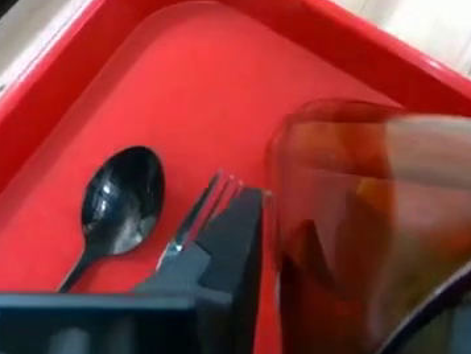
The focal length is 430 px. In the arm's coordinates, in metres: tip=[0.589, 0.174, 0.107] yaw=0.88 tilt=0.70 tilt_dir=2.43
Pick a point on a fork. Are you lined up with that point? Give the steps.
Fork: pixel (202, 209)
Going straight down, the gripper lands at: (272, 247)
Gap right in the image ≈ -0.036 m
Gap up in the image ≈ 0.018 m
Image right, in the arm's axes = (cos(yaw), sin(yaw)) = (cos(0.88), sin(0.88)) = (0.637, 0.771)
Image up, in the arm's axes = (-sin(yaw), cos(yaw)) = (-0.771, 0.637)
Move = gap right * image right + gap up * image up = -0.036 * (0.637, 0.771) + 0.018 * (-0.771, 0.637) = (-0.037, -0.016) m
New position = tip + move = (0.589, 0.174) + (-0.037, -0.016) = (0.552, 0.158) m
Distance to move = sqrt((-0.037)^2 + (-0.016)^2) = 0.040 m
Lined up (within 0.02 m)? 0.040 >= 0.02, so no
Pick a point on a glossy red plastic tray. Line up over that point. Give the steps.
Glossy red plastic tray: pixel (158, 64)
Going straight down, the gripper lands at: (272, 247)
Gap right in the image ≈ -0.062 m
Gap up in the image ≈ 0.098 m
Image right, in the arm's axes = (cos(yaw), sin(yaw)) = (cos(0.88), sin(0.88)) = (0.637, 0.771)
Image up, in the arm's axes = (-sin(yaw), cos(yaw)) = (-0.771, 0.637)
Move = gap right * image right + gap up * image up = -0.062 * (0.637, 0.771) + 0.098 * (-0.771, 0.637) = (-0.115, 0.015) m
New position = tip + move = (0.589, 0.174) + (-0.115, 0.015) = (0.474, 0.189) m
Distance to move = sqrt((-0.115)^2 + 0.015^2) = 0.116 m
Lined up to begin with (within 0.02 m)? 0.116 >= 0.02, so no
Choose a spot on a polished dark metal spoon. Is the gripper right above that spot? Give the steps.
Polished dark metal spoon: pixel (122, 202)
Going straight down, the gripper lands at: (272, 247)
Gap right in the image ≈ -0.072 m
Gap up in the image ≈ 0.020 m
Image right, in the arm's axes = (cos(yaw), sin(yaw)) = (cos(0.88), sin(0.88)) = (0.637, 0.771)
Image up, in the arm's axes = (-sin(yaw), cos(yaw)) = (-0.771, 0.637)
Move = gap right * image right + gap up * image up = -0.072 * (0.637, 0.771) + 0.020 * (-0.771, 0.637) = (-0.061, -0.043) m
New position = tip + move = (0.589, 0.174) + (-0.061, -0.043) = (0.528, 0.131) m
Distance to move = sqrt((-0.061)^2 + (-0.043)^2) = 0.075 m
Lined up (within 0.02 m)? 0.075 >= 0.02, so no
